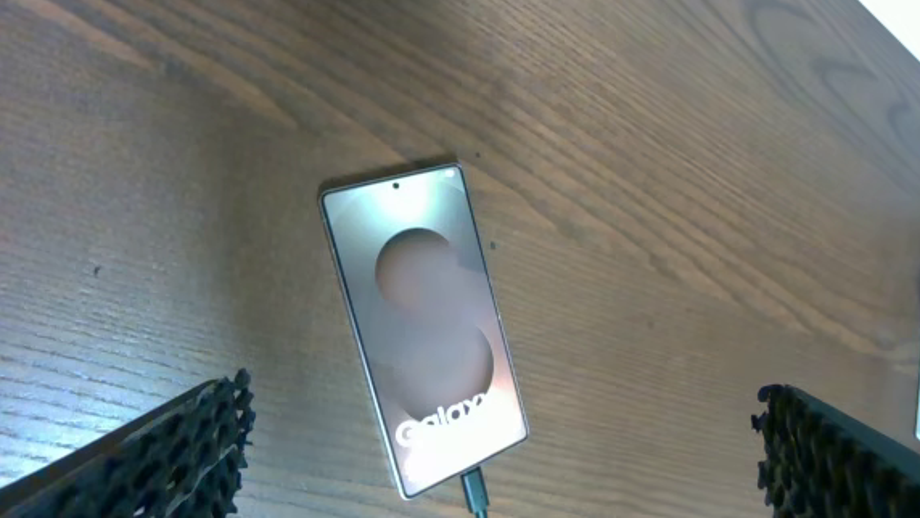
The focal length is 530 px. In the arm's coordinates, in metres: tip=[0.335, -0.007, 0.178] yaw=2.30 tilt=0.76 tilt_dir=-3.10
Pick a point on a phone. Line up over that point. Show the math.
Phone: pixel (425, 319)
Where the gripper would land: (316, 330)
Error right in the picture ≈ 0.053 m
Error up in the picture ≈ 0.005 m
Picture right, in the arm's axes = (cos(yaw), sin(yaw)) = (cos(2.30), sin(2.30)) = (-0.666, 0.746)
Picture up, in the arm's axes = (-sin(yaw), cos(yaw)) = (-0.746, -0.666)
Move = error right × picture right + error up × picture up = 0.053 × (-0.666, 0.746) + 0.005 × (-0.746, -0.666) = (-0.039, 0.036) m
New position = tip + move = (0.335, -0.007) + (-0.039, 0.036) = (0.296, 0.029) m
Distance to move = √((-0.039)² + 0.036²) = 0.053 m
Lined up to begin with (within 0.02 m)? 0.053 ≥ 0.02, so no
